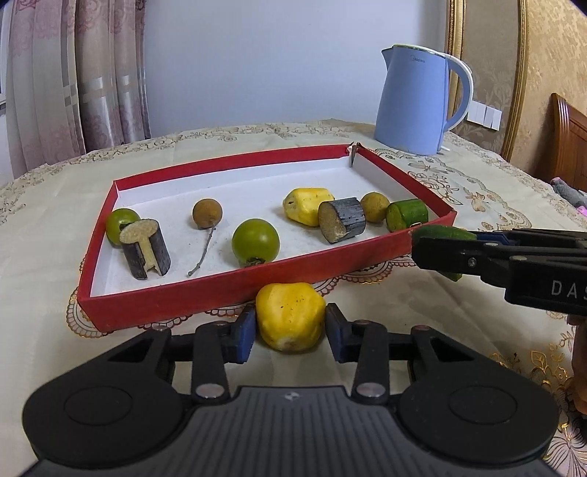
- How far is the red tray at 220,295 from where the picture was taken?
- about 16.3 cm
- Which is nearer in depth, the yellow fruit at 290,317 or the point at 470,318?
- the yellow fruit at 290,317
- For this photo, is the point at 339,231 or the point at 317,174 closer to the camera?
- the point at 339,231
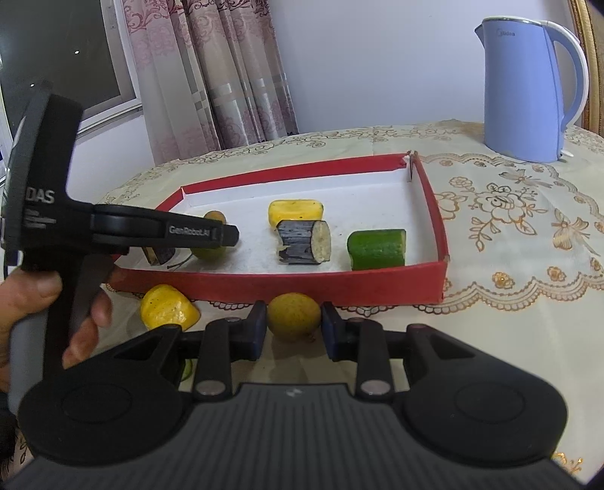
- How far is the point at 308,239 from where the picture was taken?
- about 20.4 cm
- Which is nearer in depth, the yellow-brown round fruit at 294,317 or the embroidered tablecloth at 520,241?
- the yellow-brown round fruit
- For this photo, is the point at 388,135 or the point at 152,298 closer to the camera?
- the point at 152,298
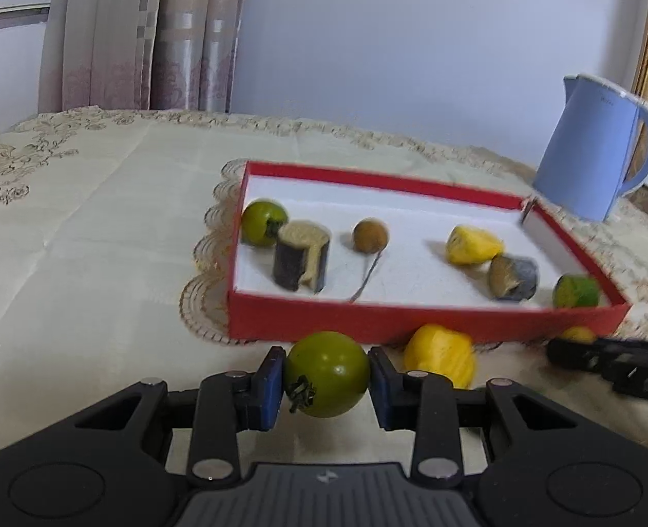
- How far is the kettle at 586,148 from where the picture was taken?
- about 48.9 cm
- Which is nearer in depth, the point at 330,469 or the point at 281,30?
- the point at 330,469
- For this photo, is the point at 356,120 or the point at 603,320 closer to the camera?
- the point at 603,320
